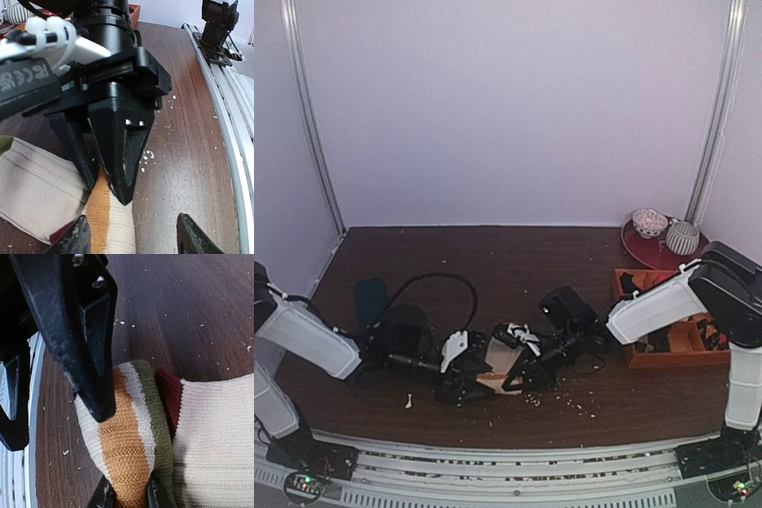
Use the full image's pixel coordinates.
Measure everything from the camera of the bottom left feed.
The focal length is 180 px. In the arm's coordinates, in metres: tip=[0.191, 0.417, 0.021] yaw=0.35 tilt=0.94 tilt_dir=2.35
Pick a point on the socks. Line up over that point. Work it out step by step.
Socks: pixel (233, 431)
Spot straight below the gripper: (145, 476)
Offset right in the image ~ 0.057 m
Offset up in the image ~ 0.021 m
Image right, in the arm's axes = (cos(yaw), sin(yaw)) = (cos(0.35), sin(0.35)) = (0.939, 0.343)
Image up, in the arm's axes = (-sin(yaw), cos(yaw)) = (-0.343, 0.939)
Move = offset right * image right + offset up * image up = 0.057 * (0.939, 0.343) + 0.021 * (-0.343, 0.939) = (0.046, 0.039) m
Target = tip + move = (0.191, 0.417) + (0.046, 0.039) = (0.237, 0.456) m
Distance to move = sqrt(0.046**2 + 0.039**2) = 0.060 m
Already lined up (within 0.02 m)? 0.060 >= 0.02, so no
